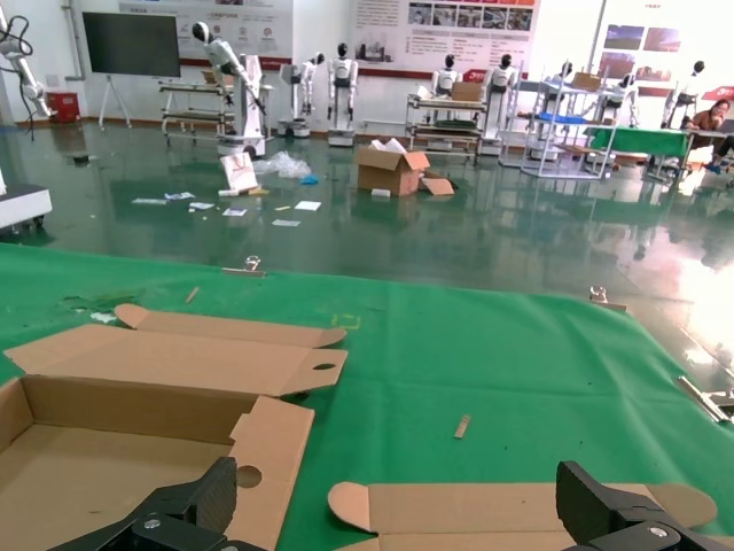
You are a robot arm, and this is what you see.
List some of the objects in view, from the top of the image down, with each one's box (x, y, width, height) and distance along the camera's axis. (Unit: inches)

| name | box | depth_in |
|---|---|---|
| white humanoid robot | [0, 7, 53, 221] | 103.1 |
| black display screen | [83, 13, 97, 64] | 225.1 |
| white humanoid robot | [193, 22, 73, 135] | 202.6 |
| white humanoid robot | [328, 42, 30, 105] | 231.0 |
| white humanoid robot | [278, 53, 47, 85] | 236.3 |
| white humanoid robot | [482, 54, 35, 101] | 219.3 |
| white humanoid robot | [663, 61, 42, 69] | 203.4 |
| red box | [47, 92, 33, 32] | 234.5 |
| open brown cardboard box | [357, 147, 73, 48] | 157.0 |
| clear plastic bag | [253, 152, 58, 26] | 185.4 |
| white paper bag | [221, 153, 37, 39] | 149.7 |
| white paper sheet | [295, 201, 26, 10] | 147.2 |
| metal binder clip | [222, 256, 44, 22] | 31.5 |
| open brown cardboard box | [0, 305, 346, 246] | 15.9 |
| open brown cardboard box | [328, 482, 389, 69] | 13.7 |

